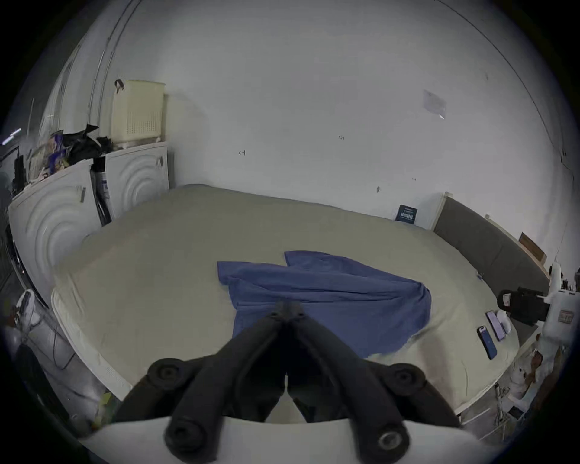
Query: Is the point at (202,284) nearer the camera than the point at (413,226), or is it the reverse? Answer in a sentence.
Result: Of the point at (202,284) and the point at (413,226), the one in front from the camera's view is the point at (202,284).
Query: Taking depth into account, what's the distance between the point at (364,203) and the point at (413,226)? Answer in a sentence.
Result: Taking depth into account, the point at (364,203) and the point at (413,226) are 0.429 meters apart.
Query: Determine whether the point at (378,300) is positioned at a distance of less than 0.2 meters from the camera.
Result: nope
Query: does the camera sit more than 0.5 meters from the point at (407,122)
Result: yep
